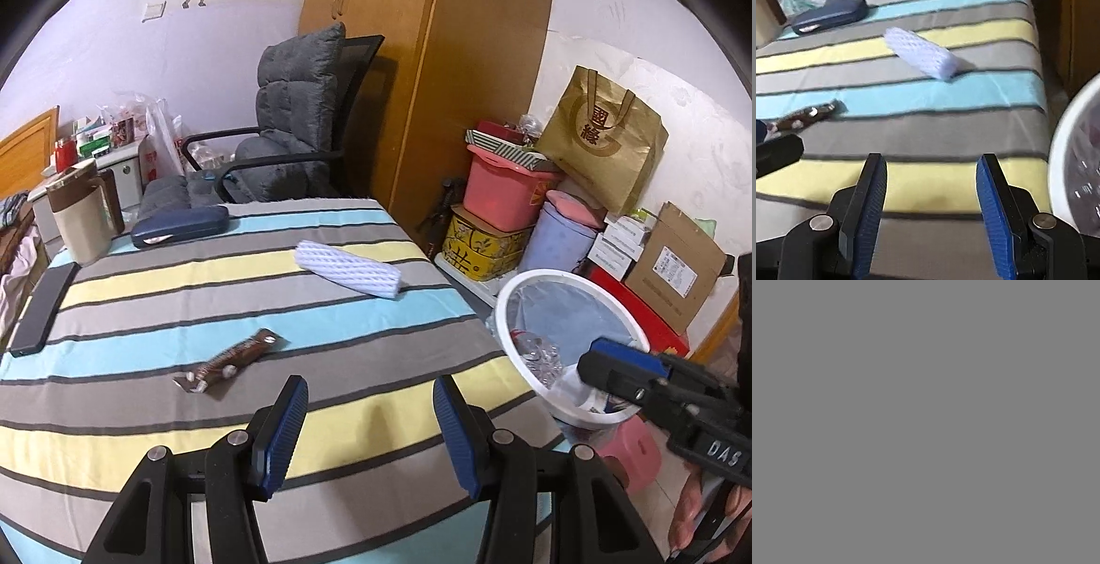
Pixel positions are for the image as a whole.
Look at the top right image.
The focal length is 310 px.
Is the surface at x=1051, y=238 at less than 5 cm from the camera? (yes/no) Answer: no
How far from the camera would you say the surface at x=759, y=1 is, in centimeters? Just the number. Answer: 45.8
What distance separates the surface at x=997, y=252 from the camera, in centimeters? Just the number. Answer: 8.4
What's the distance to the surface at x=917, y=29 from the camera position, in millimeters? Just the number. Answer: 397
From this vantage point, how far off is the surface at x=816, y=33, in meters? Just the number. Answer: 0.476
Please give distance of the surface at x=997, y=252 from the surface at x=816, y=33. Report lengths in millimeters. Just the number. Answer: 490
